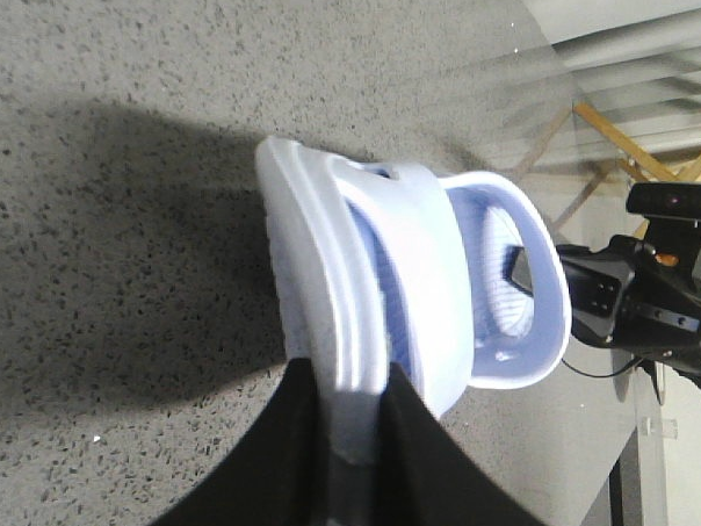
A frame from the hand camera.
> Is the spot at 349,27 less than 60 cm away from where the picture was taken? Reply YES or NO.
YES.
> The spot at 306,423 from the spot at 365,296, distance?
2.5 cm.
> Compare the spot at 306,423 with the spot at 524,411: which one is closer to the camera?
The spot at 306,423.
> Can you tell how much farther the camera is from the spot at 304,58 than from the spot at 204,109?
5.9 cm.
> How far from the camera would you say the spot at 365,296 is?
10.4 cm.
